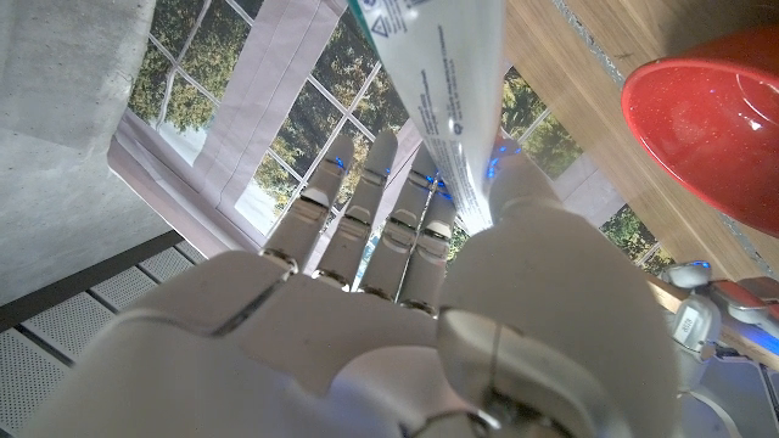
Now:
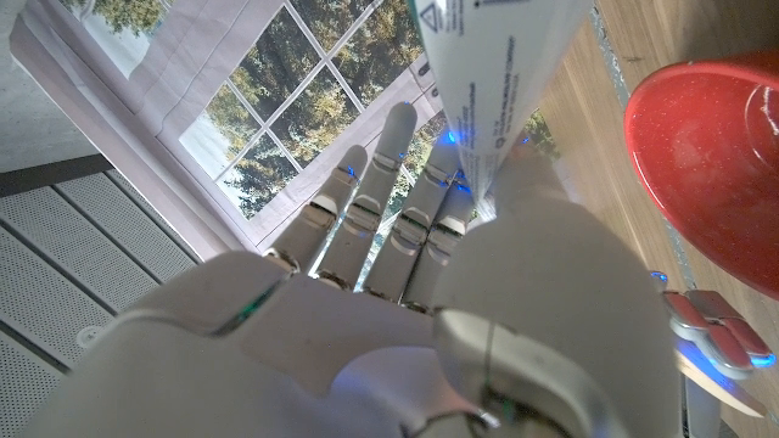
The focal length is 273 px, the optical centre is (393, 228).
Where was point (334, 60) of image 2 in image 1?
[354, 113]
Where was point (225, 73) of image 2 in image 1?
[266, 144]
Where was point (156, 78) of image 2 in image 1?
[213, 161]
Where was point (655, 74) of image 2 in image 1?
[636, 71]
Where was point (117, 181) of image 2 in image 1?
[184, 252]
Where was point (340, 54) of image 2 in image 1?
[358, 106]
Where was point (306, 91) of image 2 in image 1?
[333, 144]
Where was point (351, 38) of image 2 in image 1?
[366, 91]
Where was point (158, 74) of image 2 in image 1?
[214, 157]
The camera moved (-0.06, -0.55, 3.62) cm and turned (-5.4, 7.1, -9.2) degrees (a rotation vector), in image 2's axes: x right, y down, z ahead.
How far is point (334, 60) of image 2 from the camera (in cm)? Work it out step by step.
Match in image 1: (354, 113)
Lens distortion: small, but non-square pixels can throw off triangulation
Depth by eye ≈ 55.3 cm
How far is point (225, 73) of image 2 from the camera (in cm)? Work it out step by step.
Match in image 1: (266, 144)
Lens distortion: small, but non-square pixels can throw off triangulation
Depth by eye ≈ 58.4 cm
